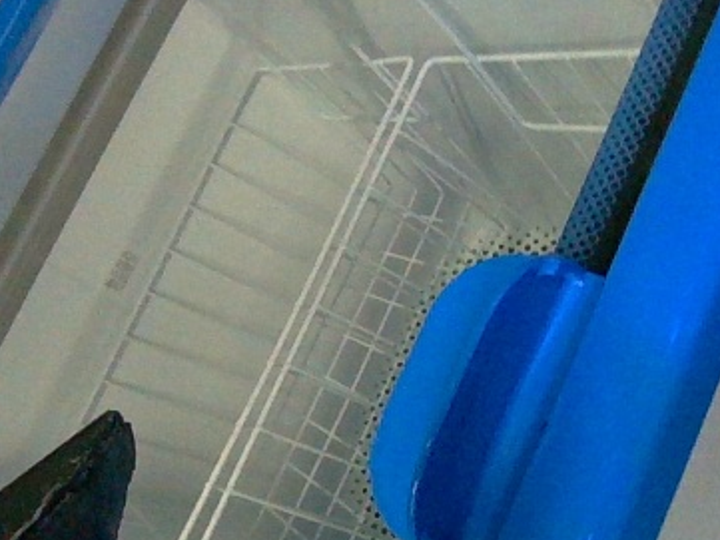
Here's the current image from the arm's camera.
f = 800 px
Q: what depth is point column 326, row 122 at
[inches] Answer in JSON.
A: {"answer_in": 28.5}
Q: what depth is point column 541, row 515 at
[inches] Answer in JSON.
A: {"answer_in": 6.7}
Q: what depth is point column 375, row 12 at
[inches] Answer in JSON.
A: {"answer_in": 19.1}
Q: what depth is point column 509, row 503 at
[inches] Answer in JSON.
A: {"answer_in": 7.0}
